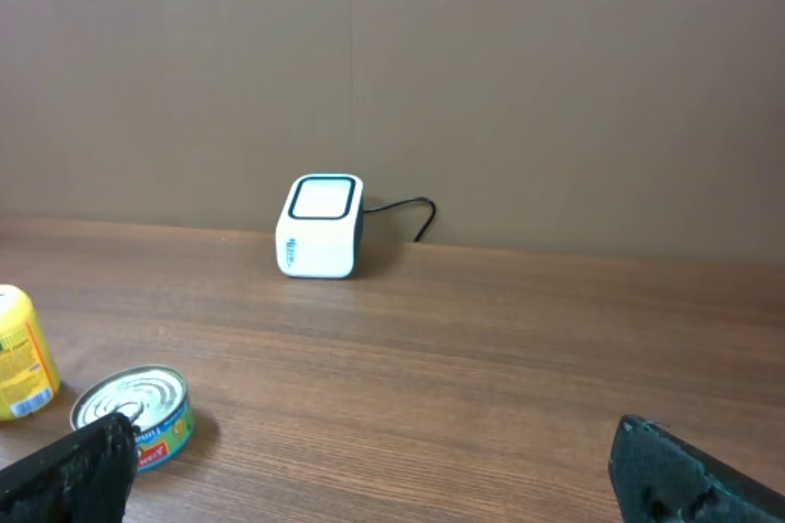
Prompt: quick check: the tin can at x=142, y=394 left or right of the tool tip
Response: Left

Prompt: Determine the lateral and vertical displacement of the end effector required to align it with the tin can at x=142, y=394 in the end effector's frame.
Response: 16.1 centimetres to the left, 15.7 centimetres down

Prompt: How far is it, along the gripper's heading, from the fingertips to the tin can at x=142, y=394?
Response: 19.7 centimetres

